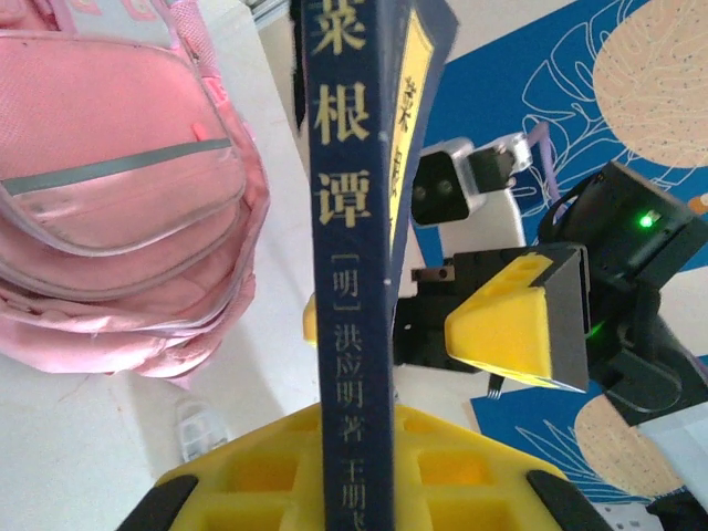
Query: How do the spot at pixel <612, 270> and the spot at pixel <573, 412> compare, which is closer to the camera?
Result: The spot at pixel <612, 270>.
Query: For this image, determine the depth of the spot at pixel <511, 361>.
Result: About 15.0 centimetres.
Query: the spot at pixel <496, 70> further than 100 centimetres from cam
Reply YES or NO.
Result: NO.
Query: In the actual world, the spot at pixel <612, 270> is how far from the spot at pixel <573, 412>?
Result: About 46.5 centimetres.
Query: The spot at pixel <164, 486> — depth?
Result: About 6.1 centimetres.
Query: What's the range from the camera to the spot at pixel <100, 391>?
Result: About 31.3 centimetres.
